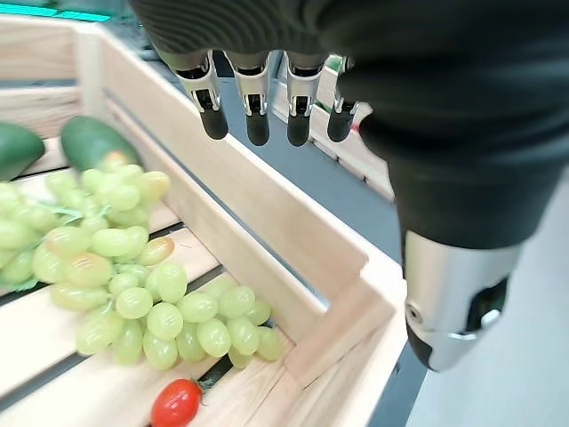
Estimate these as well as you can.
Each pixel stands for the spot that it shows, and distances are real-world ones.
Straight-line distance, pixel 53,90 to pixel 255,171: 31 centimeters.
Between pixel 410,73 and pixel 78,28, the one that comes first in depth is pixel 410,73.
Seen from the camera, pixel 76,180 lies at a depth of 29 centimeters.
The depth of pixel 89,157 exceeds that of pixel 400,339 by 16 centimeters.
